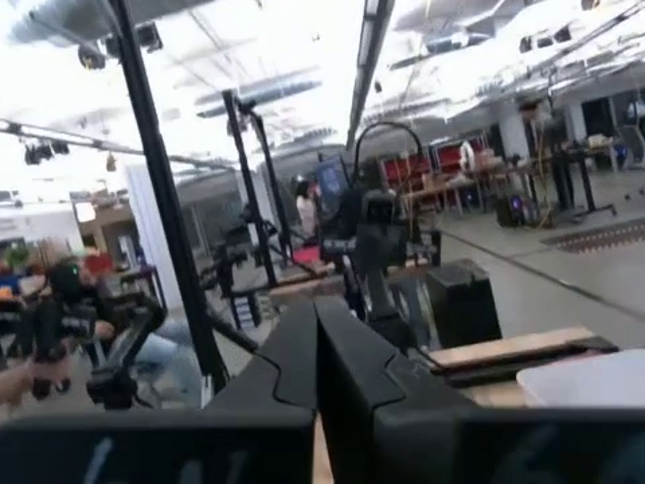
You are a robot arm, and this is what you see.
Q: What's the distance from my viewpoint to the surface at column 539, row 114, in metres? Leave out the unit.
A: 5.30
Q: i need the depth for the surface at column 614, row 277
[metres] Leave out the unit.
A: 3.65
Q: Which is closer: the surface at column 175, row 128, the surface at column 270, row 371?
A: surface at column 270, row 371
Q: How far into the scene is the surface at column 472, row 164, counting from the camera, in metres? Leave out the unit.
A: 5.38
